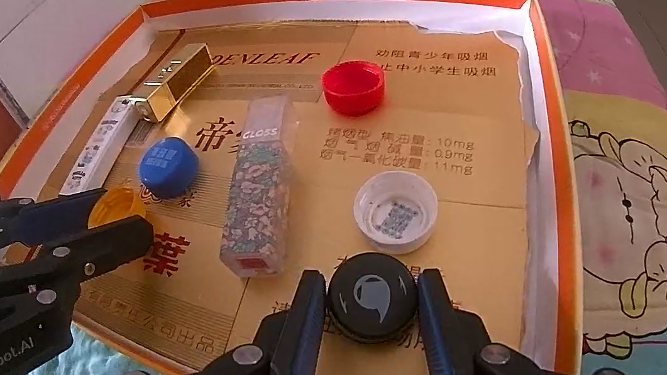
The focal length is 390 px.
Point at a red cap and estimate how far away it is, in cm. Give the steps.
Pixel: (354, 86)
Edges: (321, 88), (385, 88)
Size in pixels = 385 - 321 = 64 px
Physical size ≈ 3.1 cm
Depth = focal length · physical size / size in pixels = 390 · 3.1 / 64 = 18.9 cm
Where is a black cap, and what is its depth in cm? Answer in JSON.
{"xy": [373, 302], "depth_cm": 11.6}
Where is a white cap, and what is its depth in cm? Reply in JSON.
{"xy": [395, 211], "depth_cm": 14.1}
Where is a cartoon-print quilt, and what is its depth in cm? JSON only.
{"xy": [629, 195], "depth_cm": 14.7}
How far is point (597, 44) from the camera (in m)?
0.22
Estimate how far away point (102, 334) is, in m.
0.10
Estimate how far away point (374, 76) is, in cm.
18.3
